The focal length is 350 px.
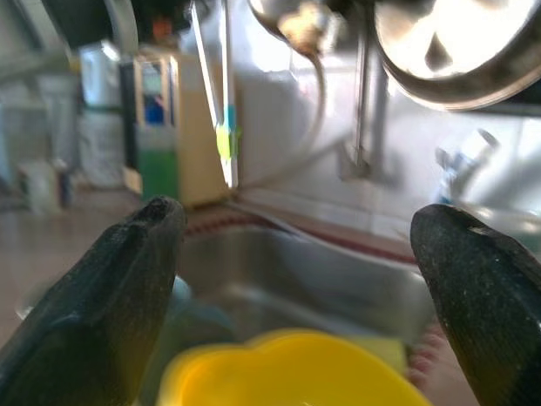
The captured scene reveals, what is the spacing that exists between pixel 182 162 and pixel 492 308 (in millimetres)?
595

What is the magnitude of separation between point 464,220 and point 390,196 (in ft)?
1.69

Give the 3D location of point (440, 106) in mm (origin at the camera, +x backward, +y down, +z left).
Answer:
(-480, -133, -235)

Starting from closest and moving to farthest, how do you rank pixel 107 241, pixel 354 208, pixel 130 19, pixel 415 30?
pixel 107 241 → pixel 130 19 → pixel 415 30 → pixel 354 208

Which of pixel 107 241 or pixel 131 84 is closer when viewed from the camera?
pixel 107 241

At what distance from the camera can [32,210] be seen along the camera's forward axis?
2.021ft

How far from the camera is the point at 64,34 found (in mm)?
176

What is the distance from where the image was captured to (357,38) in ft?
1.79

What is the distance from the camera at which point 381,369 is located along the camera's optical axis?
18.6cm

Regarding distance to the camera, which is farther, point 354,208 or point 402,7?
point 354,208

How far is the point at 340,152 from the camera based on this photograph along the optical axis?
1.787ft

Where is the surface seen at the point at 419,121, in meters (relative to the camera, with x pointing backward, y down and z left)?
(-0.526, -0.123, -0.225)

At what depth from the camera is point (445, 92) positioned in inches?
17.74

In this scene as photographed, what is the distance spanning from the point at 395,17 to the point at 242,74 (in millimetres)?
346

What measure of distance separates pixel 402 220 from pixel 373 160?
0.357 feet

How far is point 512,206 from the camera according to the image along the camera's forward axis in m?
0.47

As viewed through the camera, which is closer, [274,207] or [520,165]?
[520,165]

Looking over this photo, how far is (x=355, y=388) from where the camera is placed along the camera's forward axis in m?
0.18

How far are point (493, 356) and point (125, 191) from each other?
850mm

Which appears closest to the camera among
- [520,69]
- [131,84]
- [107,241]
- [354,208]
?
[107,241]

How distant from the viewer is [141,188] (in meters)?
0.57

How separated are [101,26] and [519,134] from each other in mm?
494

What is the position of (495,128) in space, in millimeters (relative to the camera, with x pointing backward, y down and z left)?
(-468, -100, -303)
